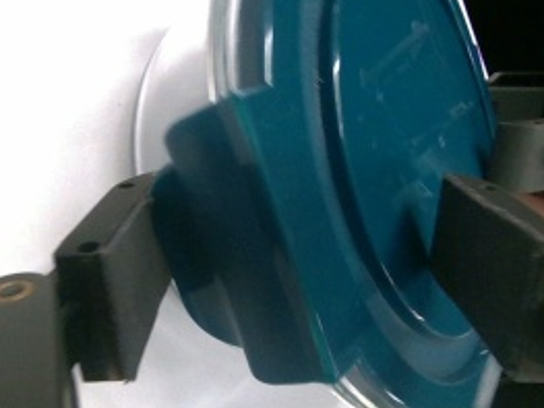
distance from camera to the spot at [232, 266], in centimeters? ~8.8 centimeters
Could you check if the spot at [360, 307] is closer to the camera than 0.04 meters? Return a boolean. false
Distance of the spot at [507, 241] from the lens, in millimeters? ~79 millimeters
